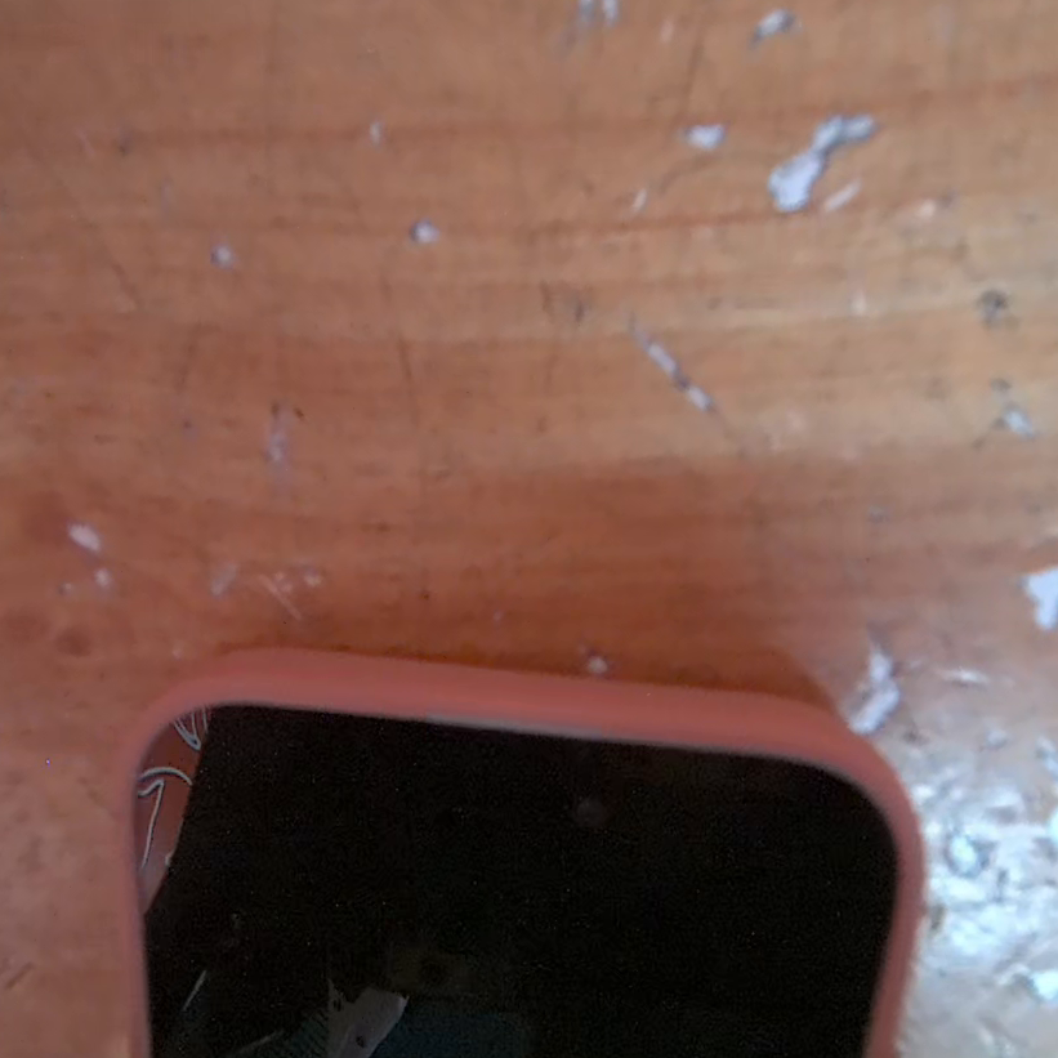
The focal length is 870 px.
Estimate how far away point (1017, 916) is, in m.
0.09
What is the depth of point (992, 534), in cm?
7.9
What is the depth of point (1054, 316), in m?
0.07
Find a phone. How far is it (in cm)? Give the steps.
Pixel: (530, 920)
Endpoints: (141, 1048), (893, 1048)
Span in the image = 893 - 141 = 752 px
True span ~ 7.6 cm
Depth = focal length * true span / span in the image = 870 * 7.6 / 752 = 8.8 cm
